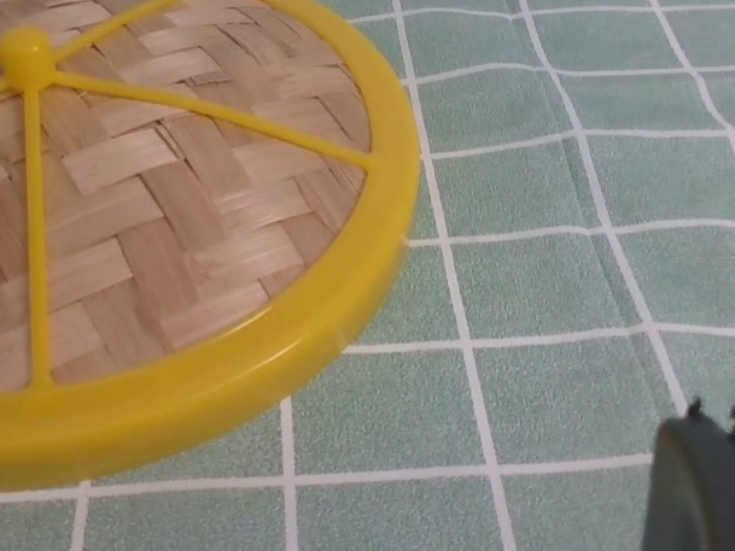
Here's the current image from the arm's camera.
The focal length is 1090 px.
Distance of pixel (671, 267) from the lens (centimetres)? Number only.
31.0

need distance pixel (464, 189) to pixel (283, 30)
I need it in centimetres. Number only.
7.7

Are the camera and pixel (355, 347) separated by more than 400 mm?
No

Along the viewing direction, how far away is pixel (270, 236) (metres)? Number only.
0.281

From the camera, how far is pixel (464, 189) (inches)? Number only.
13.0

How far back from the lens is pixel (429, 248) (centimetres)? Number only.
31.4

